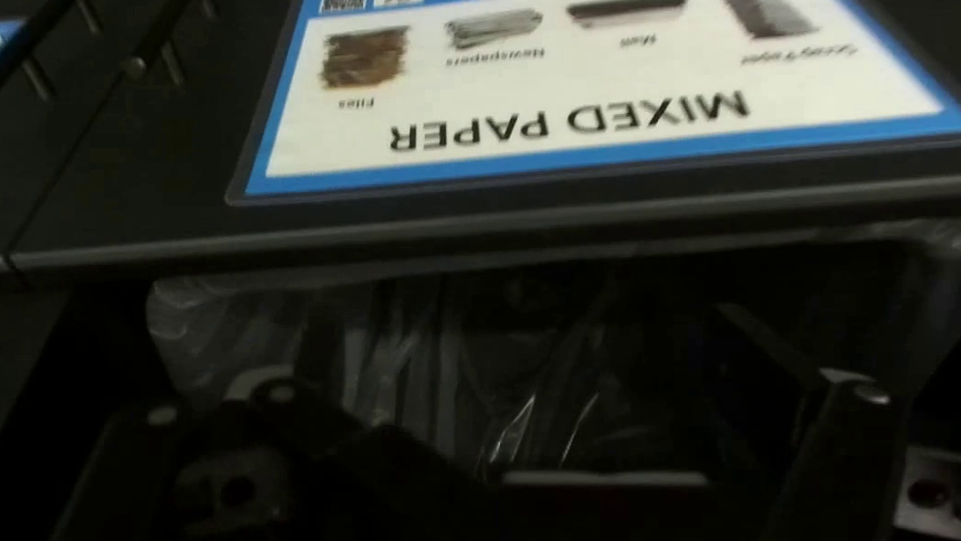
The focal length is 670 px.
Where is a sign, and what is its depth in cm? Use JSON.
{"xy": [653, 44], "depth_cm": 31.6}
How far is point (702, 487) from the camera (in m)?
0.097
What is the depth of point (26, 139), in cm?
33.5
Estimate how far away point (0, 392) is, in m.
0.250
